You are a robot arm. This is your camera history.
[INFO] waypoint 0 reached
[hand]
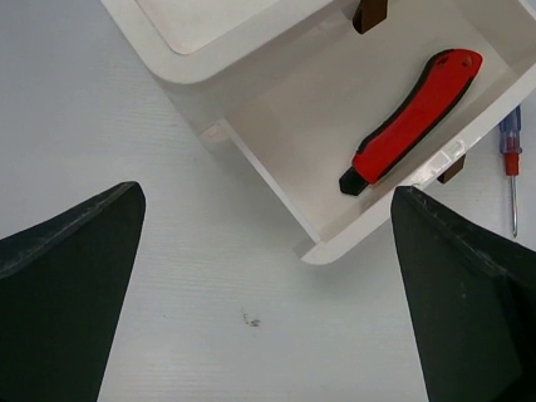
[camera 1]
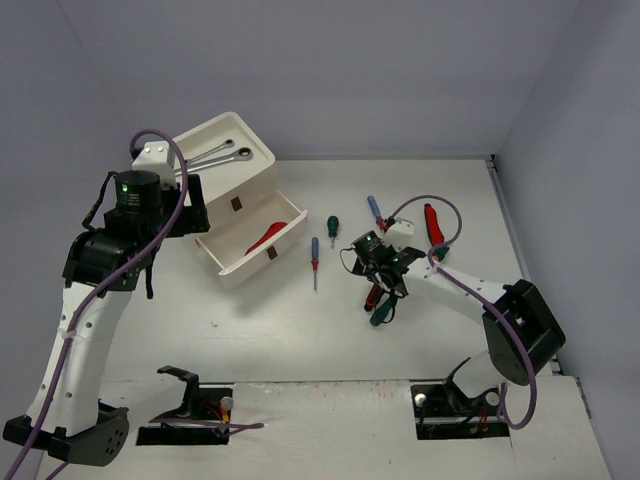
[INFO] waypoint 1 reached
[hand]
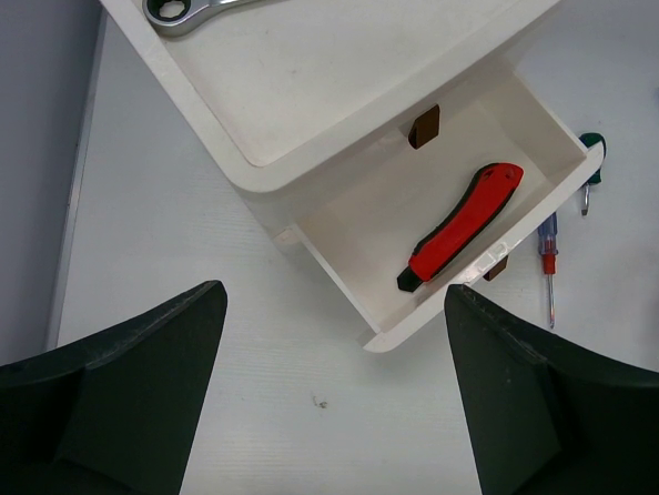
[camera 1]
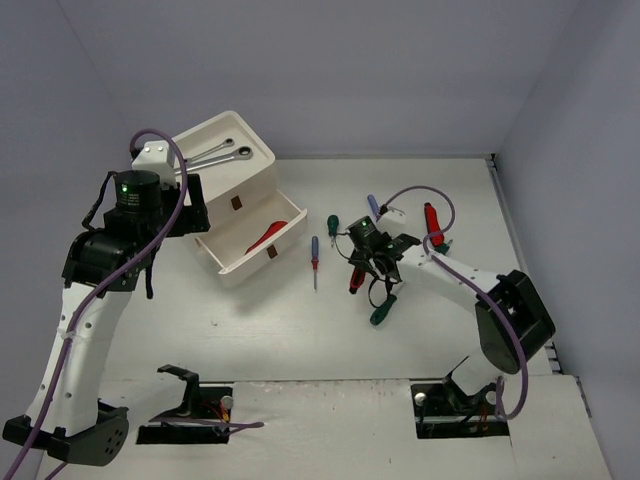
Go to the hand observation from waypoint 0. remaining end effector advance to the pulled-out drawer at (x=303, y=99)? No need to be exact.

21 cm.

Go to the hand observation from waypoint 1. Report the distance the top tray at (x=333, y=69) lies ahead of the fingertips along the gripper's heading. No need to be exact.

17 cm.

